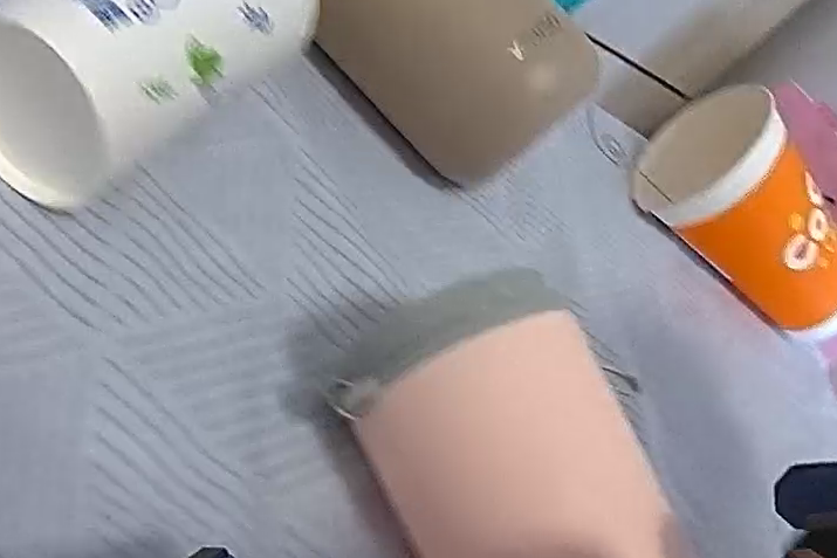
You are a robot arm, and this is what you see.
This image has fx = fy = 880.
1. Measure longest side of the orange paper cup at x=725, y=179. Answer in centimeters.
13.8
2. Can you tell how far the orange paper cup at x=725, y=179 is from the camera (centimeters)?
39.4
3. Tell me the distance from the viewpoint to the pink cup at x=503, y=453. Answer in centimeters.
18.3
